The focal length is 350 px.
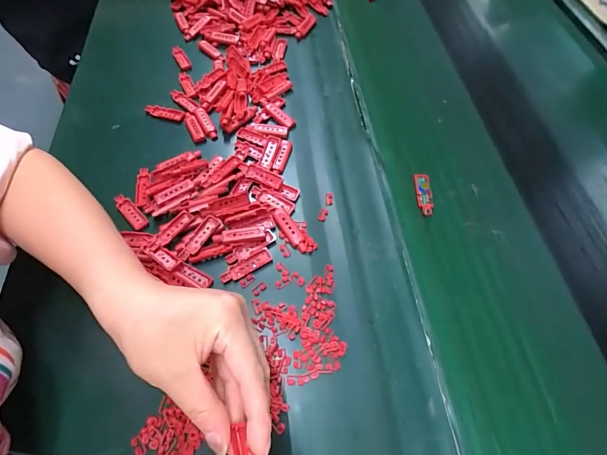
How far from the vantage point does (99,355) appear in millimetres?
306

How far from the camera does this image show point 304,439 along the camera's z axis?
11.45 inches

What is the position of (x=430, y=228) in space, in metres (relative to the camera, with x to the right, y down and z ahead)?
(0.140, 0.001, 0.399)

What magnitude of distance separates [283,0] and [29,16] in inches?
21.79

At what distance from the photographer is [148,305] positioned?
0.703 ft

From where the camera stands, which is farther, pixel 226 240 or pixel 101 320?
pixel 226 240

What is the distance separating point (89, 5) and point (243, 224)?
673mm

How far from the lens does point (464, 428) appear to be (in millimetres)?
296

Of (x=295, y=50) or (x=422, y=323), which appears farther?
(x=295, y=50)

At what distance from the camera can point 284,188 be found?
403 mm

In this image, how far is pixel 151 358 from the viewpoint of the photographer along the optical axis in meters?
0.208

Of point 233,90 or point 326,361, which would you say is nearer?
point 326,361

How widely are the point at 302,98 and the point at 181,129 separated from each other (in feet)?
0.558

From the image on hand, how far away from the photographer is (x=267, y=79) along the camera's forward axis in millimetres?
498

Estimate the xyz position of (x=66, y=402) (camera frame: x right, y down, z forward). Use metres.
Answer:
(-0.203, 0.150, 0.294)

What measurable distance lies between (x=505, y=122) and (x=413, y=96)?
35.1cm

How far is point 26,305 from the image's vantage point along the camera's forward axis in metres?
0.293

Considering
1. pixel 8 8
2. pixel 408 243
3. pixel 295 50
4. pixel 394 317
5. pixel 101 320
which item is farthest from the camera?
pixel 8 8

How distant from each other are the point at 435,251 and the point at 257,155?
0.758ft

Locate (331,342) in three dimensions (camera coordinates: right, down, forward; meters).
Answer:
(0.025, 0.103, 0.317)

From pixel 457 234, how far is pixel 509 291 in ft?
0.253

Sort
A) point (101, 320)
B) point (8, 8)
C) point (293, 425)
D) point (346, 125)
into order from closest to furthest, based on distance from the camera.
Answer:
1. point (101, 320)
2. point (293, 425)
3. point (346, 125)
4. point (8, 8)

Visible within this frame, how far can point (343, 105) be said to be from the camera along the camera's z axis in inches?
18.82
